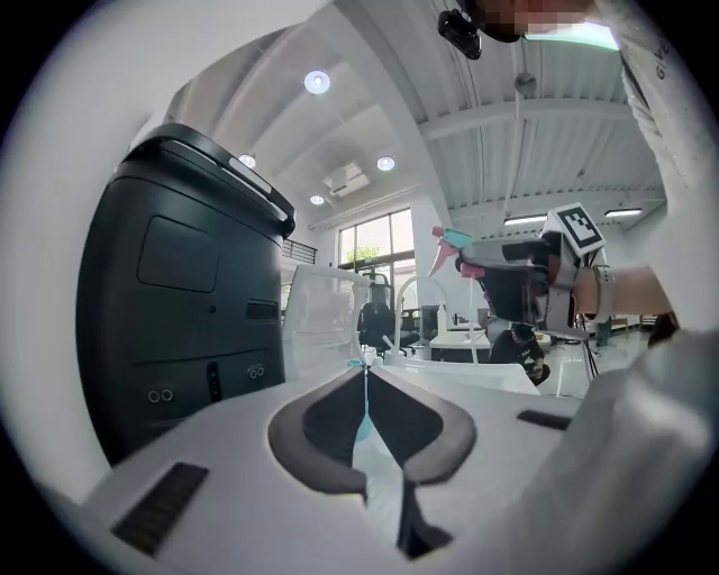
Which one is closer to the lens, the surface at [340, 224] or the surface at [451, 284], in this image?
the surface at [451, 284]
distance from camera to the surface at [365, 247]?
5.98 m
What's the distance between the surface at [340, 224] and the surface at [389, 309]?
5.31 m
